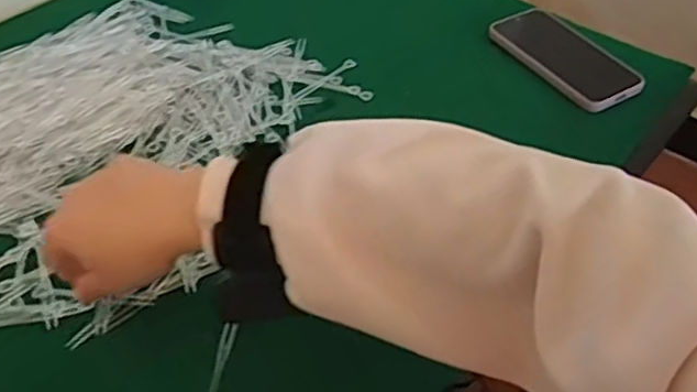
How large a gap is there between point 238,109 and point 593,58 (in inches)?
13.54

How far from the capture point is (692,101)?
0.711 meters

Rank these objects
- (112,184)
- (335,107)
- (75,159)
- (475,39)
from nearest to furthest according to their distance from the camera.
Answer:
(112,184), (75,159), (335,107), (475,39)

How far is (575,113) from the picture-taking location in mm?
703

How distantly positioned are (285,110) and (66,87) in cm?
18.8

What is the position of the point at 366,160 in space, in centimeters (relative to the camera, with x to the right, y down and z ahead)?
(1.0, -1.9, 38.8)

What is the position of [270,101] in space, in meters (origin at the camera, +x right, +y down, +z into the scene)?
(-0.070, -0.086, 0.683)

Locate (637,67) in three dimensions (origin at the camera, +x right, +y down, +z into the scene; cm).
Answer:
(28.0, -12.4, 69.8)

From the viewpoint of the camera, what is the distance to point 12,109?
0.637 metres

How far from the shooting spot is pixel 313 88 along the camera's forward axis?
702mm

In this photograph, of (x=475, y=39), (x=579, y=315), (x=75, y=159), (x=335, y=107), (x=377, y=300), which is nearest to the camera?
(x=579, y=315)

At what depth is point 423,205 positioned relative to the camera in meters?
0.369

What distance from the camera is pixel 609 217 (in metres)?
0.327

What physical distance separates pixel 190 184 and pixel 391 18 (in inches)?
17.24

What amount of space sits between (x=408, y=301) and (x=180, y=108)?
352mm

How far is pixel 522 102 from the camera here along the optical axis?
0.733 meters

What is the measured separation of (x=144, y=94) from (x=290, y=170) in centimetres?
32.2

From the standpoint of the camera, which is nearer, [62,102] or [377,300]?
[377,300]

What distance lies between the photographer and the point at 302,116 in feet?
2.204

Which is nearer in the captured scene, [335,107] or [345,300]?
[345,300]

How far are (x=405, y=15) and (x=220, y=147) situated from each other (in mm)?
279

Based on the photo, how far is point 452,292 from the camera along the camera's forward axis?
39.1 centimetres

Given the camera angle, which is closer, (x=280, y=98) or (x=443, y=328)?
(x=443, y=328)
